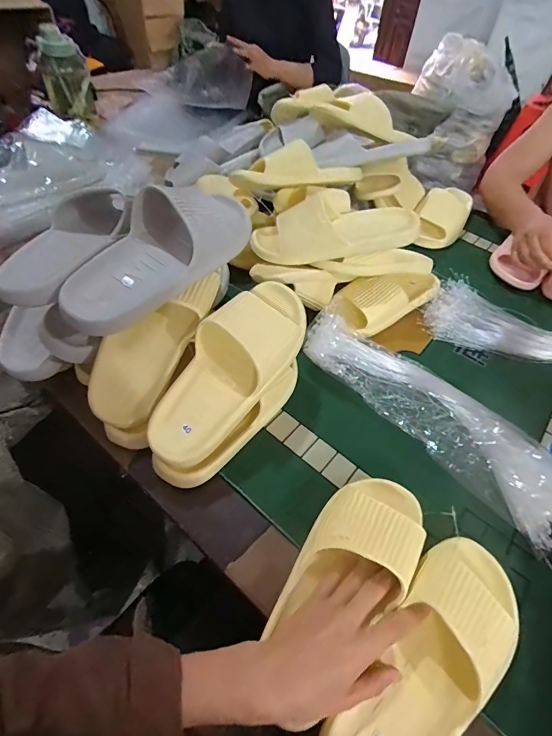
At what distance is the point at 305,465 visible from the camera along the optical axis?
1.548ft

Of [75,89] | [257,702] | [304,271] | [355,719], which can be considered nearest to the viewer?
[257,702]

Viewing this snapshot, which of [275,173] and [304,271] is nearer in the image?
[304,271]

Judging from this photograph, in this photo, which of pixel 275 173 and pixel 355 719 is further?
pixel 275 173

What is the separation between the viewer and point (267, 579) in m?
0.410

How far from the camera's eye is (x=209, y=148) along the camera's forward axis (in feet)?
3.105

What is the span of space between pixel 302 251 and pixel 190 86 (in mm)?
800

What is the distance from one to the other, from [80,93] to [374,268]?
1.025m

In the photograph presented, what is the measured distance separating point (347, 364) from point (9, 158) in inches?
32.63

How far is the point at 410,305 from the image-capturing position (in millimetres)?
667

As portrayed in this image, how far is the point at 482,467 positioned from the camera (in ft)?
1.571

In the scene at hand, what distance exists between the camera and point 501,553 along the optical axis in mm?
429

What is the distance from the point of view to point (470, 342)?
644mm

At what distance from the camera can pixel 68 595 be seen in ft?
1.736

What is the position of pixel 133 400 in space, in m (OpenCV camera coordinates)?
(-0.171, 0.039, 0.456)

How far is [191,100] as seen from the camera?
105.1 centimetres

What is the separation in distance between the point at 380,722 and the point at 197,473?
278 mm

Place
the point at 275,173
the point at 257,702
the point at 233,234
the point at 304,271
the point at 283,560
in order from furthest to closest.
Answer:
the point at 275,173 → the point at 304,271 → the point at 233,234 → the point at 283,560 → the point at 257,702

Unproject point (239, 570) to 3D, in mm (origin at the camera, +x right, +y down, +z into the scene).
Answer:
(-39, 216, 403)

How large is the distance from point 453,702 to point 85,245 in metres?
0.578

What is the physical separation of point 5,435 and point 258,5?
5.349ft

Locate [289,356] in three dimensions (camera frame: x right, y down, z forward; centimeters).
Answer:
(1.7, -1.4, 47.2)
